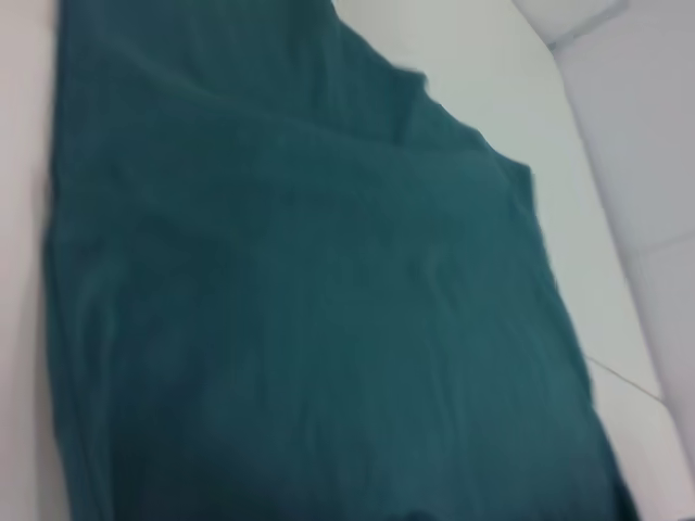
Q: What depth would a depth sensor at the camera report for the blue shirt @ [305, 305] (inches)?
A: 13.3 inches
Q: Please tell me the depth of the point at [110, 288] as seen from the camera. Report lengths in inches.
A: 9.8 inches
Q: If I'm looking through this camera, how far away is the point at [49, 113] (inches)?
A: 10.4 inches
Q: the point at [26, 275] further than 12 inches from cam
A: no
